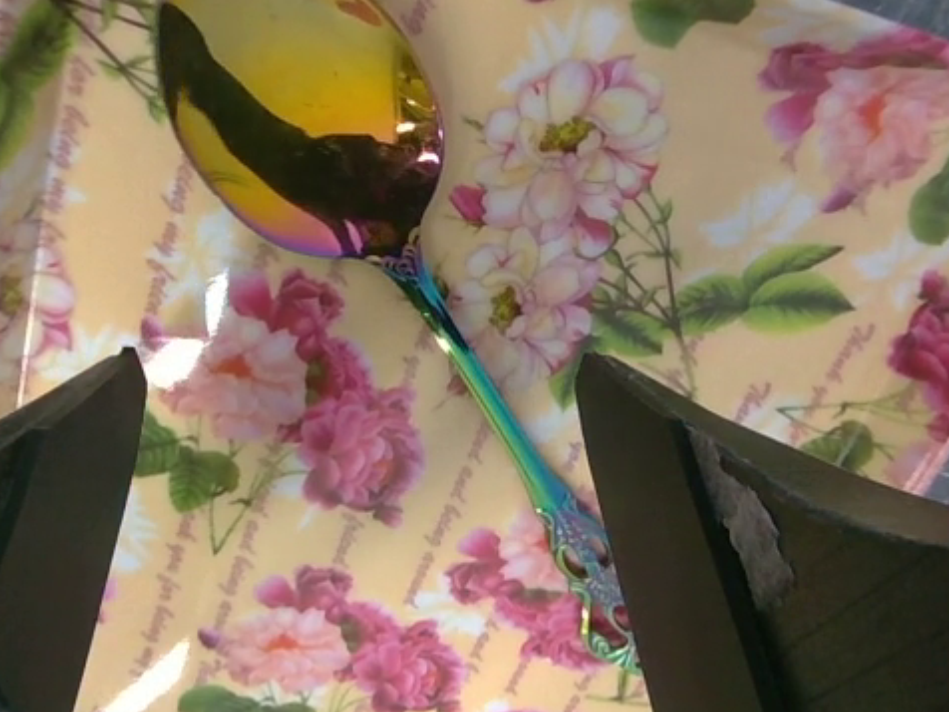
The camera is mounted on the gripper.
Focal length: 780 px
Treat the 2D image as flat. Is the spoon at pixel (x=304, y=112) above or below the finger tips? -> Above
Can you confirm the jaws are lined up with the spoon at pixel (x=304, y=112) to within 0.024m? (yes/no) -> No
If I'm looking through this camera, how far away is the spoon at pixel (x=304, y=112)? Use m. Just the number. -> 0.124
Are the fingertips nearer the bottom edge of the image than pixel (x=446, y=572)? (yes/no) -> No
